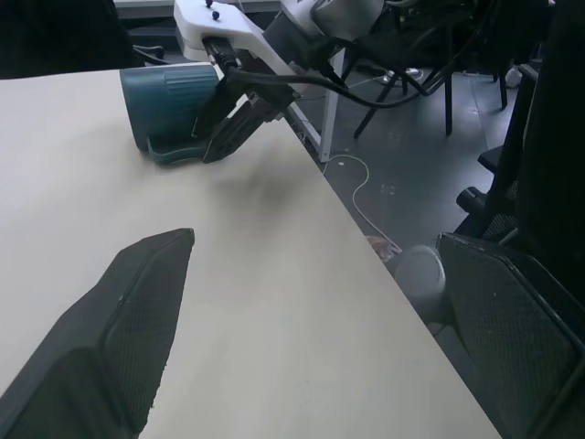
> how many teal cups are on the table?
one
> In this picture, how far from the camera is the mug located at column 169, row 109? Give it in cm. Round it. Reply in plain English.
37 cm from the camera.
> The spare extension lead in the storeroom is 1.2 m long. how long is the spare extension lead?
1.2 m
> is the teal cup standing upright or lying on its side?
It's lying on its side on the table.
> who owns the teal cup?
can't tell from the photo
